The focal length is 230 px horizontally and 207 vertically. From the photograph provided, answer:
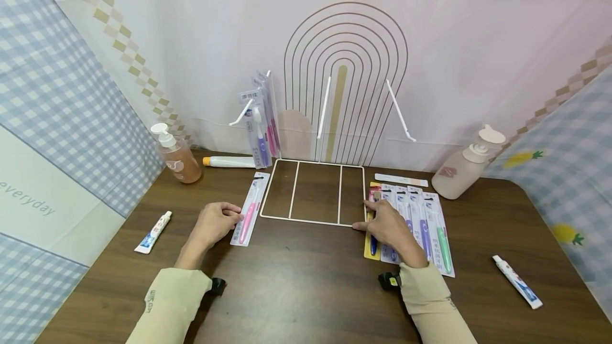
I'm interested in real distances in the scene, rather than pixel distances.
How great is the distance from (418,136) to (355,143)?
0.15m

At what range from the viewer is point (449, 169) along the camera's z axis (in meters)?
0.55

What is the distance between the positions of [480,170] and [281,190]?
47.3cm

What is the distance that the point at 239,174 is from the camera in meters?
0.64

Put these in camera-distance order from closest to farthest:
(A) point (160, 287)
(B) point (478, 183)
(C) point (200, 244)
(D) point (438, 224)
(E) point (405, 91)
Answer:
1. (A) point (160, 287)
2. (C) point (200, 244)
3. (E) point (405, 91)
4. (D) point (438, 224)
5. (B) point (478, 183)

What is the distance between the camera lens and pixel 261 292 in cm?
44.0

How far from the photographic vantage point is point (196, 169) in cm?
59.3

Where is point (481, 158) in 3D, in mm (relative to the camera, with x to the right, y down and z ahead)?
(386, -34, 496)

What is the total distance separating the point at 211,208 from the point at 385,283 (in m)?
0.38

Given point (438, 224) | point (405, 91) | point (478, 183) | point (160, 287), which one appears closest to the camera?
point (160, 287)

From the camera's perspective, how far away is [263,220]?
1.791ft

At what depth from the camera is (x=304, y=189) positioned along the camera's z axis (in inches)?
24.06

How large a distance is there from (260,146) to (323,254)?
0.29 metres

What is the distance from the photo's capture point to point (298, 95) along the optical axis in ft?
1.70

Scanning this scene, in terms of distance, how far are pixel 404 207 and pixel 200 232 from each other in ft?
1.54

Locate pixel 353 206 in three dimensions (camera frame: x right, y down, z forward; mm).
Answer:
(123, 96, 574)

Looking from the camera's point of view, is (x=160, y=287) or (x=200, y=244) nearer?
(x=160, y=287)

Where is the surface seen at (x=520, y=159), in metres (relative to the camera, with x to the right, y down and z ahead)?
(0.551, -0.036, 0.582)

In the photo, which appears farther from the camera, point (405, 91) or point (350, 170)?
point (350, 170)

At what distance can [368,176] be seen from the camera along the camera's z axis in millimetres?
646

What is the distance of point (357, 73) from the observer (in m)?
0.46

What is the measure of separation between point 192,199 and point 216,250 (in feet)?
0.55

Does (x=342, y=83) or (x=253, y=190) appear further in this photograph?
(x=253, y=190)
